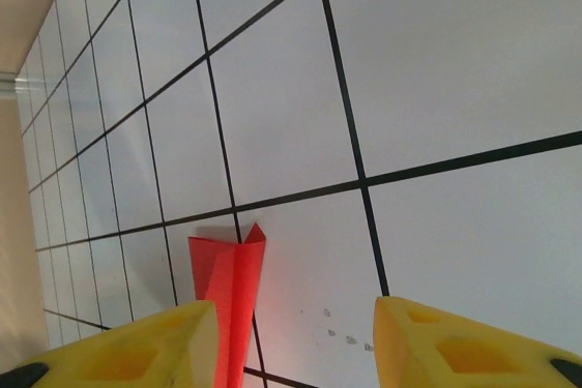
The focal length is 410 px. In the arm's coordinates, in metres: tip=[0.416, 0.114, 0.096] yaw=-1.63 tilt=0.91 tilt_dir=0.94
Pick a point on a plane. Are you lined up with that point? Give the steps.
Plane: at (228, 290)
Spot straight below the gripper: (460, 257)
Error right in the picture ≈ -0.129 m
Error up in the picture ≈ -0.038 m
Picture right, in the arm's axes = (cos(yaw), sin(yaw)) = (cos(-1.63), sin(-1.63)) = (-0.059, -0.998)
Picture up, in the arm's axes = (-sin(yaw), cos(yaw)) = (0.998, -0.059)
Move = error right × picture right + error up × picture up = -0.129 × (-0.059, -0.998) + (-0.038) × (0.998, -0.059) = (-0.030, 0.131) m
Target = tip + move = (0.416, 0.114) + (-0.030, 0.131) = (0.386, 0.245) m
Distance to move = √((-0.030)² + 0.131²) = 0.134 m
Lined up (within 0.02 m)? 0.134 ≥ 0.02, so no
